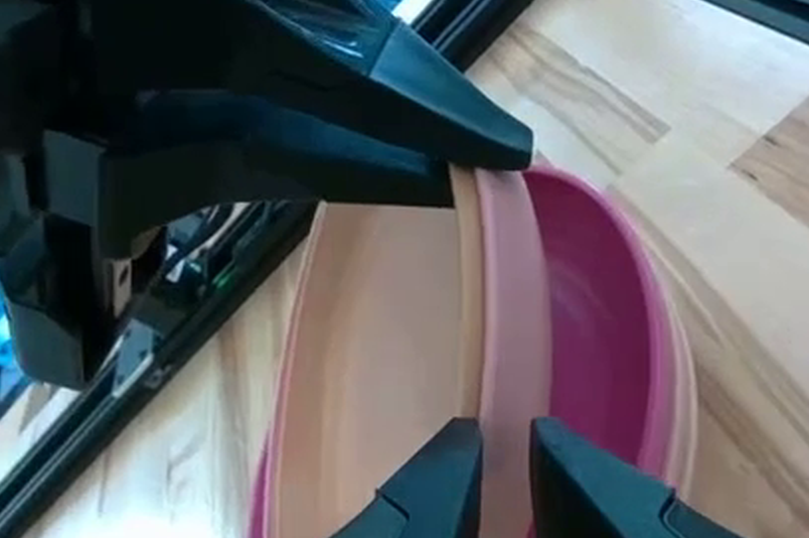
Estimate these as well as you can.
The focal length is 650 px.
Q: How far must I push the gripper forward so the fingertips line up with the pale pink plate @ (505, 312)? Report lengths in m. Reply in plain English.
A: About 0.016m.
